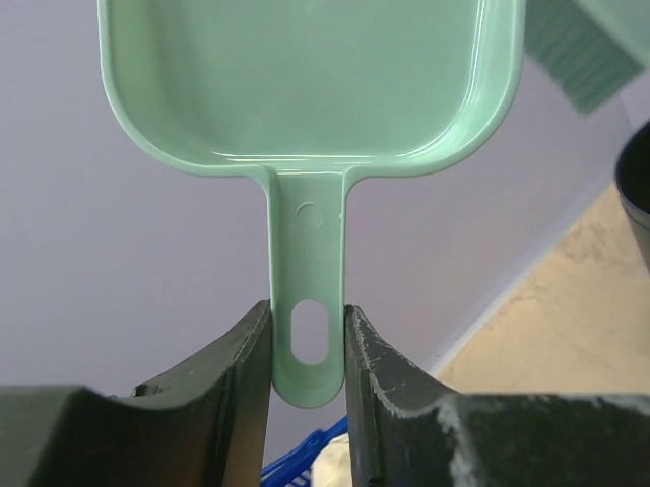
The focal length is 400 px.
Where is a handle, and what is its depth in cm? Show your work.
Position in the image: (306, 202)
Opposite edges: (306, 174), (306, 407)
Span in the image = 407 − 174 = 233 px
Physical span ≈ 8.3 cm
Distance = focal length × physical span / span in the image = 400 × 8.3 / 233 = 14.2 cm
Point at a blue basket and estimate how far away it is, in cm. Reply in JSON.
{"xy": [289, 471], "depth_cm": 53.5}
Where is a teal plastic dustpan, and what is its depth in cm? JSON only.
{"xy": [306, 96], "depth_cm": 15.0}
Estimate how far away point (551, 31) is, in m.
0.32
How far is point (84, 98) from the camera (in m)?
0.47
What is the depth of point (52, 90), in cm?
46.1
